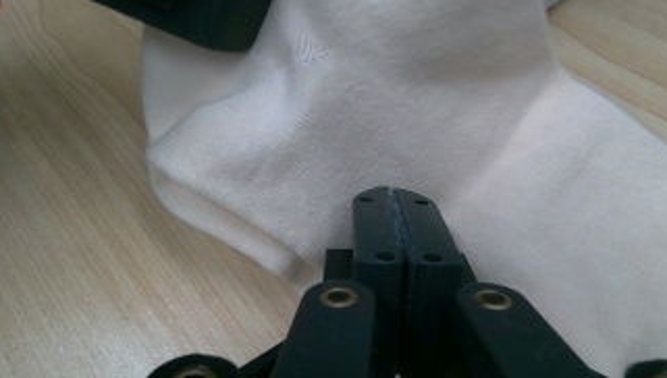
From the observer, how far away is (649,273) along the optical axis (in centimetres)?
8.7

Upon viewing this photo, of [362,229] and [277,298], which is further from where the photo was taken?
[277,298]

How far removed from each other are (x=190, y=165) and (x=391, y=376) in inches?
2.25

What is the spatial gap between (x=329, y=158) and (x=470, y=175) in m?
0.03

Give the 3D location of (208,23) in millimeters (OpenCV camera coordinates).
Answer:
(-21, -28, 80)

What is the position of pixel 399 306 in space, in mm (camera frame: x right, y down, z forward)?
(11, 20, 75)

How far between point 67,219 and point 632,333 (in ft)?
0.47

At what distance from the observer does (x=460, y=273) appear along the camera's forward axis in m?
0.07

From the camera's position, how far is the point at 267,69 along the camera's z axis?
0.318ft

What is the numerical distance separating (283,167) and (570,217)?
0.06m

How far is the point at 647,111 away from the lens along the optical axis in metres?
0.13

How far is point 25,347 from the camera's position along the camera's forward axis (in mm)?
111

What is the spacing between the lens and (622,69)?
0.450 ft

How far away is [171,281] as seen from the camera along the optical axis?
0.381 feet

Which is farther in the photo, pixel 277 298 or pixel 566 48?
pixel 566 48

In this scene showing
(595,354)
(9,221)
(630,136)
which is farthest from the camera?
(9,221)

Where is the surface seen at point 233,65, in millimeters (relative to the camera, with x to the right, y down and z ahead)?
(-21, -26, 99)

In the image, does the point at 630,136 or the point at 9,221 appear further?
the point at 9,221

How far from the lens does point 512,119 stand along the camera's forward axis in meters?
0.11

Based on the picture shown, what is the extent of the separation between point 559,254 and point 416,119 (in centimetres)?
4.1

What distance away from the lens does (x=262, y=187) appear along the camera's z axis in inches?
3.79

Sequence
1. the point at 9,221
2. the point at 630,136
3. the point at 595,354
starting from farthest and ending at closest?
1. the point at 9,221
2. the point at 630,136
3. the point at 595,354

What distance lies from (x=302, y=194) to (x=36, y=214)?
0.279ft
